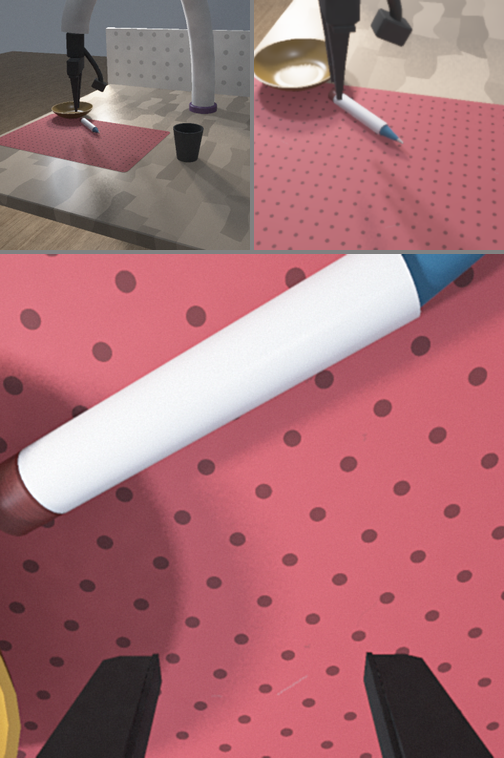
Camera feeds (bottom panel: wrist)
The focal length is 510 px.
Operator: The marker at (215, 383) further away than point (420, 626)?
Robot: No.
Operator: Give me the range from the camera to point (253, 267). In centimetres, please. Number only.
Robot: 11
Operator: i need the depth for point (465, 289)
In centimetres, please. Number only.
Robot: 11
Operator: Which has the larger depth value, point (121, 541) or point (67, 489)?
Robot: point (121, 541)
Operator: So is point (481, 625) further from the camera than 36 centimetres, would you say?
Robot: No.
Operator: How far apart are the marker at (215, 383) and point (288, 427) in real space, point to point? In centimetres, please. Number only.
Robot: 3
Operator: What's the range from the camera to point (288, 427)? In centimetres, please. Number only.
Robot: 12
